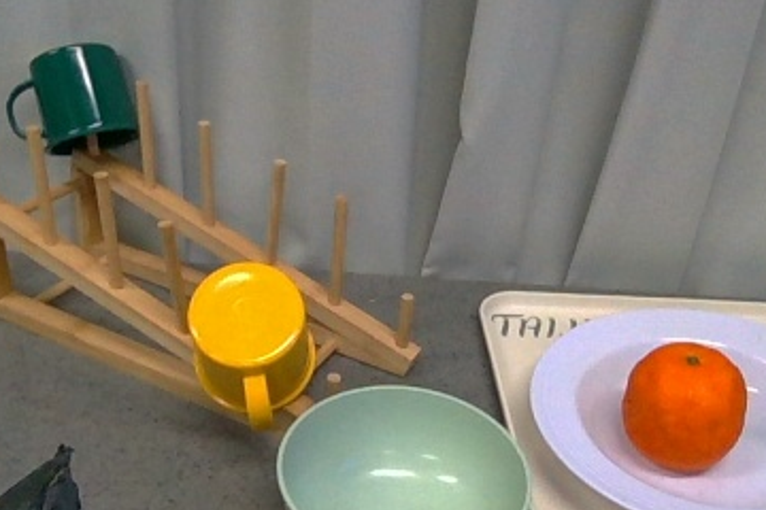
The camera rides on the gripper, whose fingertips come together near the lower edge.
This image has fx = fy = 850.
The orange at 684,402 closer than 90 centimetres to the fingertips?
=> yep
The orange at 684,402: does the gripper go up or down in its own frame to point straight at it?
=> down
